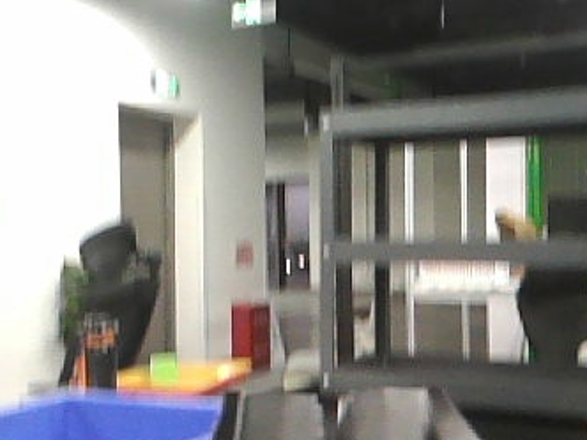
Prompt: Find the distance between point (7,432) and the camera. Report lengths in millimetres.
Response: 1043 mm

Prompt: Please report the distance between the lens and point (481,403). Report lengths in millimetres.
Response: 1755 mm

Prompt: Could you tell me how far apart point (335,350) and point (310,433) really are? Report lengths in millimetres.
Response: 1904 mm

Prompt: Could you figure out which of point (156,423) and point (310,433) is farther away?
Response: point (156,423)

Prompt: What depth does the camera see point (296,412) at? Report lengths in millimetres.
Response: 104 mm

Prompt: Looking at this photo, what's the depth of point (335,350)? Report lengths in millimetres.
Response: 1982 mm

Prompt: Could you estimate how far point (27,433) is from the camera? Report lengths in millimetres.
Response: 1069 mm

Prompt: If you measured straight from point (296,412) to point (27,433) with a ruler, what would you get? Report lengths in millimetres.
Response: 1044 mm

